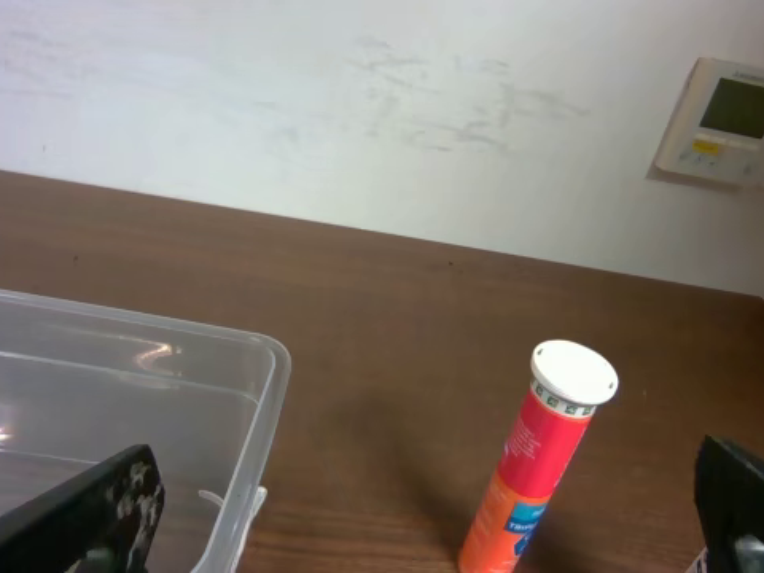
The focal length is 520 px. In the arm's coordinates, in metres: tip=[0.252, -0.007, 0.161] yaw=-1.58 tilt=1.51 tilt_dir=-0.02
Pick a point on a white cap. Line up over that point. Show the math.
White cap: at (573, 371)
Where the gripper would land: below the image
Offset right in the image ≈ 0.070 m
Offset up in the image ≈ 0.092 m
Image right, in the arm's axes = (cos(yaw), sin(yaw)) = (cos(-1.58), sin(-1.58)) = (-0.009, -1.000)
Image up, in the arm's axes = (-sin(yaw), cos(yaw)) = (1.000, -0.009)
Move = offset right × image right + offset up × image up = 0.070 × (-0.009, -1.000) + 0.092 × (1.000, -0.009) = (0.091, -0.071) m
Goal = tip + move = (0.252, -0.007) + (0.091, -0.071) = (0.343, -0.078) m
Distance to move = √(0.091² + (-0.071)²) = 0.115 m
Lined up already (within 0.02 m)? 0.115 ≥ 0.02, so no
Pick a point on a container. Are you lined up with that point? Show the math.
Container: at (50, 381)
Where the gripper would land: below the image
Offset right in the image ≈ -0.158 m
Offset up in the image ≈ 0.132 m
Image right, in the arm's axes = (cos(yaw), sin(yaw)) = (cos(-1.58), sin(-1.58)) = (-0.009, -1.000)
Image up, in the arm's axes = (-sin(yaw), cos(yaw)) = (1.000, -0.009)
Move = offset right × image right + offset up × image up = -0.158 × (-0.009, -1.000) + 0.132 × (1.000, -0.009) = (0.133, 0.157) m
Goal = tip + move = (0.252, -0.007) + (0.133, 0.157) = (0.385, 0.150) m
Distance to move = √(0.133² + 0.157²) = 0.206 m
Lined up (within 0.02 m)? 0.206 ≥ 0.02, so no
